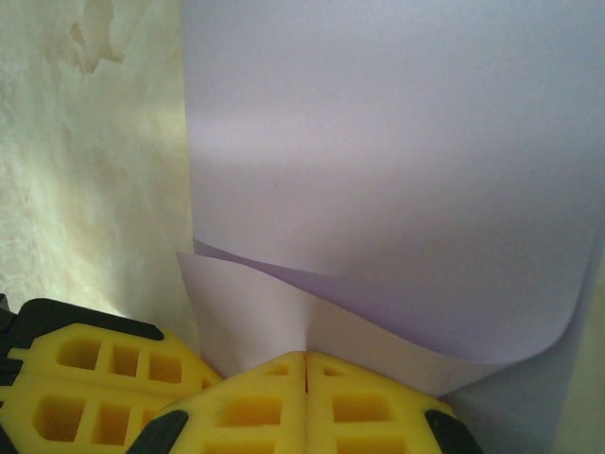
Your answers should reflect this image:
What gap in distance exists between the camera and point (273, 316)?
99 mm

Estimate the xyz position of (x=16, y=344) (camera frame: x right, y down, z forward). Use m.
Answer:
(-0.073, 0.029, 0.094)

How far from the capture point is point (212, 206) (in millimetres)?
110

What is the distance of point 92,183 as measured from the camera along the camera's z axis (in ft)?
0.548

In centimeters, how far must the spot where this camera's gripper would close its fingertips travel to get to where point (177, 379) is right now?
5.0

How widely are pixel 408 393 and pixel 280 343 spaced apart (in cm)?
3.9

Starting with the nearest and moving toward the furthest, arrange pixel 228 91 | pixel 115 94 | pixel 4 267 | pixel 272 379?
pixel 272 379 < pixel 228 91 < pixel 115 94 < pixel 4 267

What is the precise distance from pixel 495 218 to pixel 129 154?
0.417 feet

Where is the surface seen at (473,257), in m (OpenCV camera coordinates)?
(0.029, 0.005, 0.064)

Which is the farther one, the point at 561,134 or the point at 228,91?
the point at 228,91

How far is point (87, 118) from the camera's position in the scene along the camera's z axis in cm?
15.8

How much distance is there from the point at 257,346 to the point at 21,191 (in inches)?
9.35

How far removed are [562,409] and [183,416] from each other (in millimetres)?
62

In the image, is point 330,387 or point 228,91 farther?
point 228,91

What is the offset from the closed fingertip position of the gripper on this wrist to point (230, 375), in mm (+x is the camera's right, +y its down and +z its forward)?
(-24, 10, 25)

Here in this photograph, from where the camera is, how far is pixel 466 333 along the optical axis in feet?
0.220

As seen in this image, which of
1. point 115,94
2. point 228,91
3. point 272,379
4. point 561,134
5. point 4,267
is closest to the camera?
point 561,134

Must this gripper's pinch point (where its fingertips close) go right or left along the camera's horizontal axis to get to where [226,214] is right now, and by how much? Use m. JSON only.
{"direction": "left", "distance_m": 0.022}

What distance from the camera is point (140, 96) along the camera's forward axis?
0.413 ft

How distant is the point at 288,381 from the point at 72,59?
164 millimetres

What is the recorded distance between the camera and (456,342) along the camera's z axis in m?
0.068

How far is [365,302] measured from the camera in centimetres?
8.0

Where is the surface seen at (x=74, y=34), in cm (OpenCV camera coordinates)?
(-9.4, -8.1, 15.1)

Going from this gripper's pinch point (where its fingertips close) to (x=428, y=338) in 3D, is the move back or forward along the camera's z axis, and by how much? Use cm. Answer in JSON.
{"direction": "back", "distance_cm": 2.1}

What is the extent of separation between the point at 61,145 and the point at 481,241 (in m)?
0.198

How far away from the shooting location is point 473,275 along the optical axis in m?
0.064

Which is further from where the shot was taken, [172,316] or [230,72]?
[172,316]
